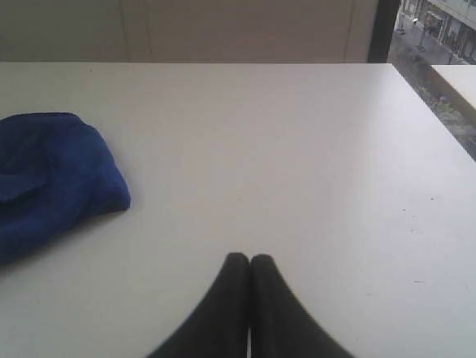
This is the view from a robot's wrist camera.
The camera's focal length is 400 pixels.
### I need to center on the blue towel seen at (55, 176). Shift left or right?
left

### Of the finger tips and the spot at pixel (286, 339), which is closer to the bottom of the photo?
the spot at pixel (286, 339)

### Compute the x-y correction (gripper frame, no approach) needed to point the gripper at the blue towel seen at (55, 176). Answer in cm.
left by 17.8 cm; down by 6.0 cm

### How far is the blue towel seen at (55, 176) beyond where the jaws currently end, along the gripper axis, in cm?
~25.7 cm

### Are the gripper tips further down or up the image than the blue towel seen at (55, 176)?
down

